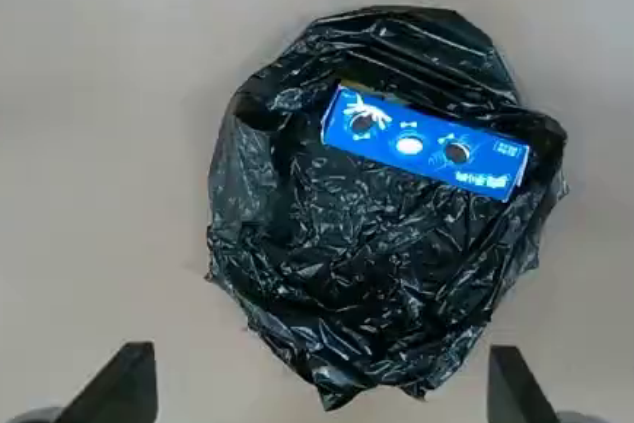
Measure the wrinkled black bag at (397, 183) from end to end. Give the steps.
Actual span ≈ 33.6 cm
Endpoints: (249, 321), (511, 78)
Apparent span = √((511 - 249)² + (321 - 78)²) = 357 px
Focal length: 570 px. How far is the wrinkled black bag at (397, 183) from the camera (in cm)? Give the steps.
Depth = focal length · actual span / apparent span = 570 · 33.6 / 357 = 53.6 cm
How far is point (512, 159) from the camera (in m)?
0.49
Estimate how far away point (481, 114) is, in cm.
50.0
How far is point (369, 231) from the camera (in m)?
0.57
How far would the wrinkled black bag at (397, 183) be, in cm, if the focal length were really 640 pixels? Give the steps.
Depth = focal length · actual span / apparent span = 640 · 33.6 / 357 = 60.2 cm
